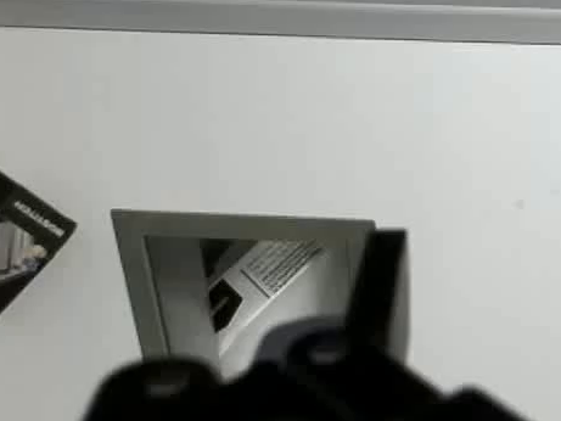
the spot at pixel (65, 65) depth from viewpoint (millimeters) ... 550
depth reading for the spot at pixel (118, 140) (millimeters) ... 569
the spot at pixel (108, 236) distance from viewpoint (millimeters) ... 609
